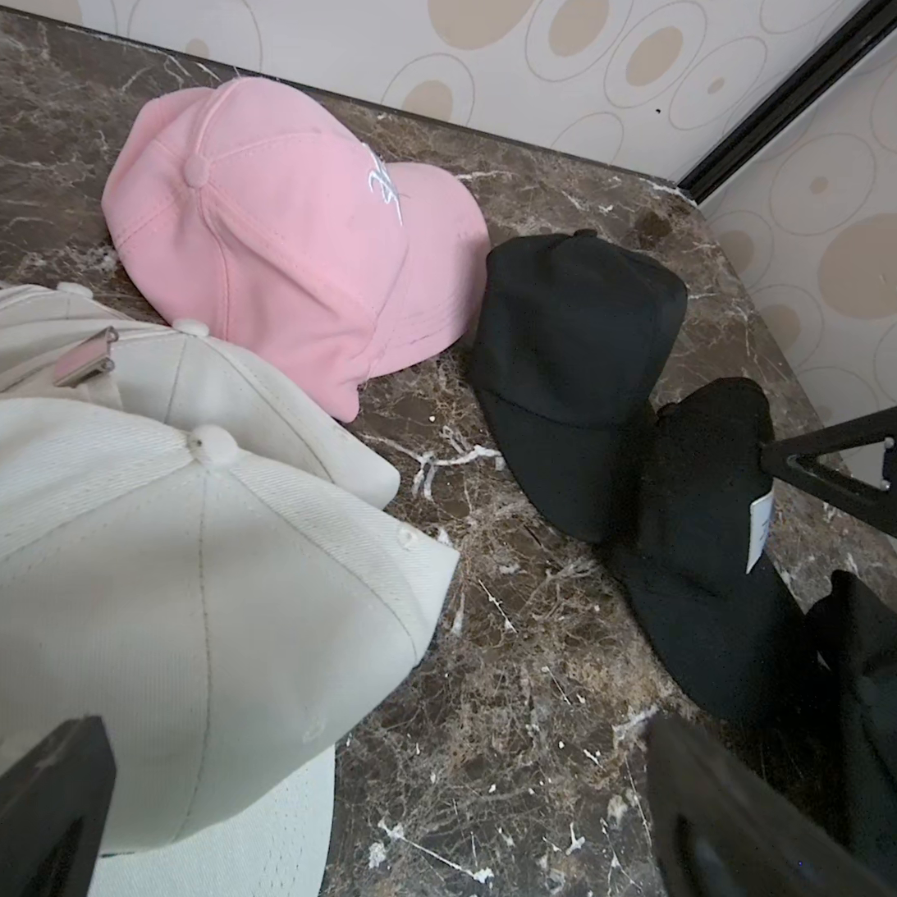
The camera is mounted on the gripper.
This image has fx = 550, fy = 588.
Q: Quick check: width of the black cap seen at <585, 308>? In cm, please.
A: 13.3 cm
